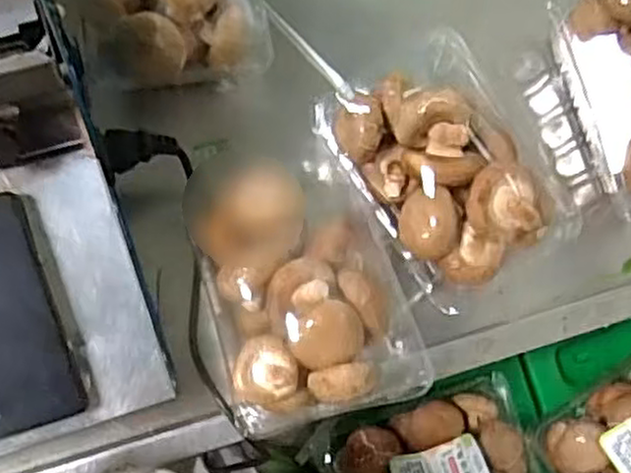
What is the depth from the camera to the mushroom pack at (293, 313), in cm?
46.4
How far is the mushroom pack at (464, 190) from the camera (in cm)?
50.7
